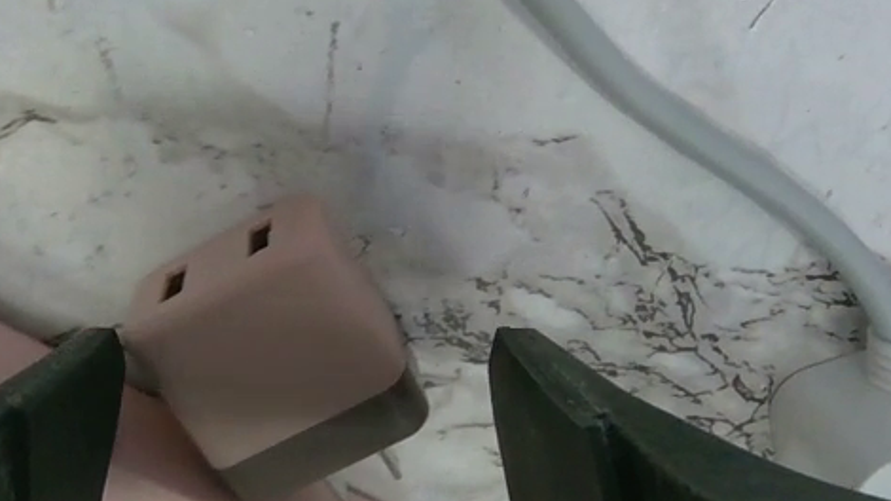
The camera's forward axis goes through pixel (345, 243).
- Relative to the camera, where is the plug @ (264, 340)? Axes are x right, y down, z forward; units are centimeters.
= [-1.4, 1.6, 13.9]
